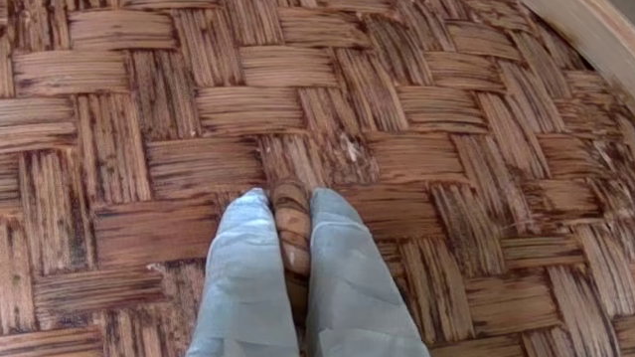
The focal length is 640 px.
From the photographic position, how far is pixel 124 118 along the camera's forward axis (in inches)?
6.13

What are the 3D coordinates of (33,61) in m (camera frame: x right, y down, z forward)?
(-0.072, -0.030, 0.155)

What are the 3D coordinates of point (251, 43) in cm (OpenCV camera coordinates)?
(-1.9, -3.7, 17.8)

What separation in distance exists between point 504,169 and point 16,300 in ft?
0.428

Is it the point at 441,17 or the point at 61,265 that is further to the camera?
the point at 441,17

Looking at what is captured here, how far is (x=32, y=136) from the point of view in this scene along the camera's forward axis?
0.146 meters

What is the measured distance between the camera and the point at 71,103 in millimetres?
153

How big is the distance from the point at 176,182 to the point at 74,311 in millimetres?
39

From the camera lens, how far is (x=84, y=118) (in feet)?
0.499

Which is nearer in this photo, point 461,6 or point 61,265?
point 61,265

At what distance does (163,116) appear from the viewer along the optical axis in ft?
0.522

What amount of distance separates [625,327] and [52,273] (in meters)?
0.142

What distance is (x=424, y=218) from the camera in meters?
0.169

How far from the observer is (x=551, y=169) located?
18.8 cm

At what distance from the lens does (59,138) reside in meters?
0.148

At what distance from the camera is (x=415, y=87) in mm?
189

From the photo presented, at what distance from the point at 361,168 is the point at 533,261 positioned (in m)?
0.050

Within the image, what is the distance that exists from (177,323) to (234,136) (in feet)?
0.169

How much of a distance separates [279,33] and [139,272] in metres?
0.081

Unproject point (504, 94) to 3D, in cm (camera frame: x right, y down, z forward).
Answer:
(5.3, -2.4, 19.7)
